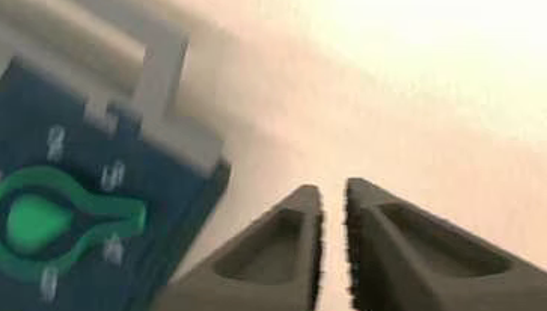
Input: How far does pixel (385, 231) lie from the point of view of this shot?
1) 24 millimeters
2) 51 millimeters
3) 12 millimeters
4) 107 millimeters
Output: 4
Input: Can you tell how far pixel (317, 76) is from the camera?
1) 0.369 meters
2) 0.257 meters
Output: 1
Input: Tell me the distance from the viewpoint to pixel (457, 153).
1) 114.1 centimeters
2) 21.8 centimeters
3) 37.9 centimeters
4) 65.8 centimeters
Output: 3
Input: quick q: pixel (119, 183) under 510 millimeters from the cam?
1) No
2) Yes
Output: 2
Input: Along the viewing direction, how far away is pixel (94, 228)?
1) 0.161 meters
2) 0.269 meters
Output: 2
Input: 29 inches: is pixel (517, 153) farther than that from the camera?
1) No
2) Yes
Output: 1
